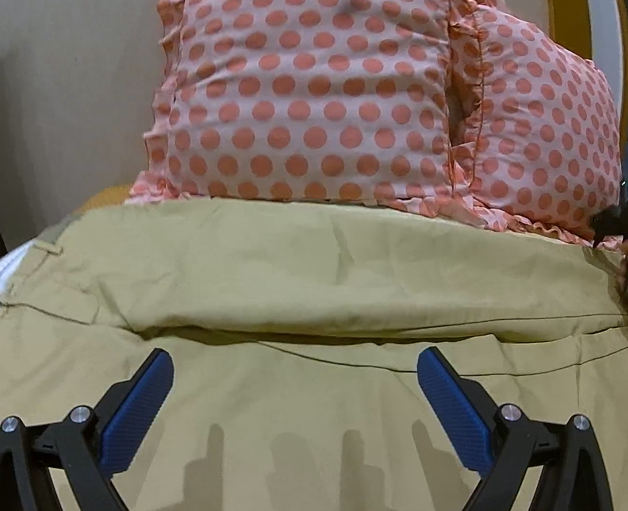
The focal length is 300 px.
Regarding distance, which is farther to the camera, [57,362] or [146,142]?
[146,142]

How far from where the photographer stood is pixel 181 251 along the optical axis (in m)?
0.278

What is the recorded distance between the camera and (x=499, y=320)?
0.622ft

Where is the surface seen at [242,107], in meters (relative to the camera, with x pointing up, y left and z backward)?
(0.190, 0.088, -0.335)

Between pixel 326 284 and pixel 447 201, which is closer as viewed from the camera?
pixel 326 284

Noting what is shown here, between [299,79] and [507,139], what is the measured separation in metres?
0.322

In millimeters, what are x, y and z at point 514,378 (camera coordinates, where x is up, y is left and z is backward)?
(-82, -141, -156)

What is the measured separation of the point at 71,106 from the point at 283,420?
682 mm

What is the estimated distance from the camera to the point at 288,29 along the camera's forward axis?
12.12 inches

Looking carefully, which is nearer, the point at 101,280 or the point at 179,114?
the point at 101,280

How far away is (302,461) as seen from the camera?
4.77 inches

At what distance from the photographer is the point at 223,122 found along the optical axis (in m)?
0.339

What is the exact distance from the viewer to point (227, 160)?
14.03 inches

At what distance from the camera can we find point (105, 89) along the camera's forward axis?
15.66 inches

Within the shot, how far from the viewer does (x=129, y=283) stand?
206mm

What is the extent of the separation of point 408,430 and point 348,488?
4.5 cm

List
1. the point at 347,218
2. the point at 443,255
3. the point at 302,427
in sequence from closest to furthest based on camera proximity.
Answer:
1. the point at 302,427
2. the point at 443,255
3. the point at 347,218

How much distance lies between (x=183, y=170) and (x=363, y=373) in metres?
0.350

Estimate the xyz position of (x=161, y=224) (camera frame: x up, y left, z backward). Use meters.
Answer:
(0.039, 0.183, -0.321)

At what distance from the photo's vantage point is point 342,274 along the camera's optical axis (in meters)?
0.240

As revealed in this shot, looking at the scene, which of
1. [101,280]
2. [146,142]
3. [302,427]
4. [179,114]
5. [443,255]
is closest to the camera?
[302,427]

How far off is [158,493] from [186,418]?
47 millimetres

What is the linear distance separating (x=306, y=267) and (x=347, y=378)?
0.109m
